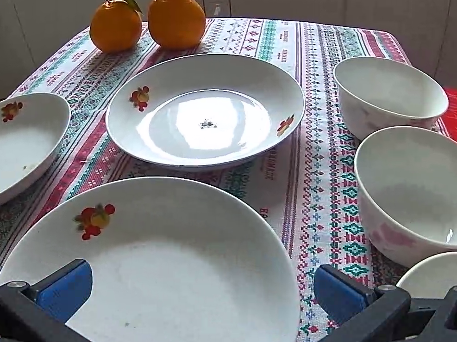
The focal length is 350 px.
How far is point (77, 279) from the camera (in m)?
0.118
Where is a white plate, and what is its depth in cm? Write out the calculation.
Pixel: (201, 111)
Opposite edges: (106, 121), (304, 102)
Apparent size = sqrt((304 - 106)^2 + (121 - 102)^2) = 199 px
True size ≈ 18.0 cm
Depth = focal length * true size / apparent size = 350 * 18.0 / 199 = 31.7 cm
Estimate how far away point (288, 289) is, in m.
0.173
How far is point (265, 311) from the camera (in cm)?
18.1
